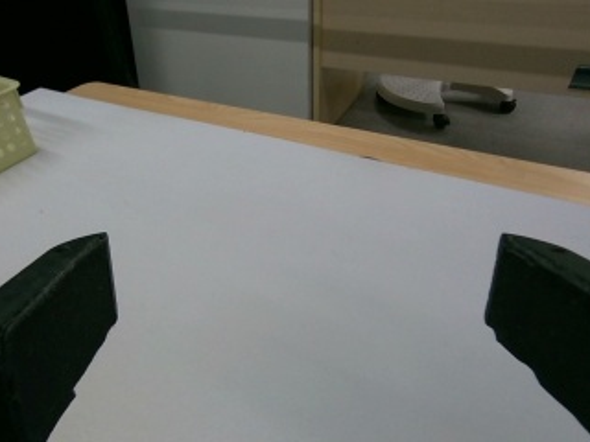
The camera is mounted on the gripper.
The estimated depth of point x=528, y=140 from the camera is 1.612 meters.
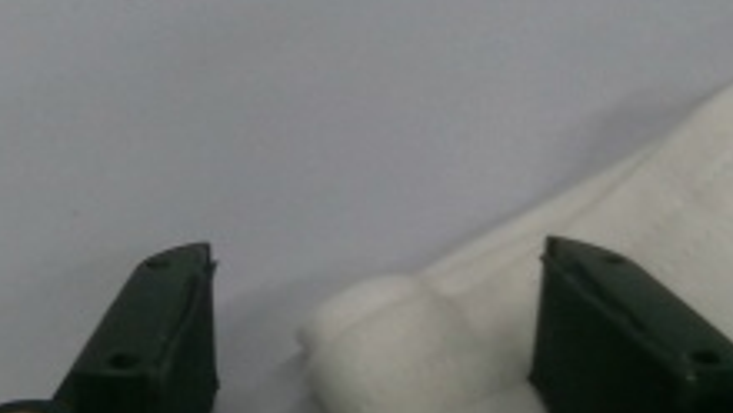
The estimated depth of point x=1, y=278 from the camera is 0.111 meters.
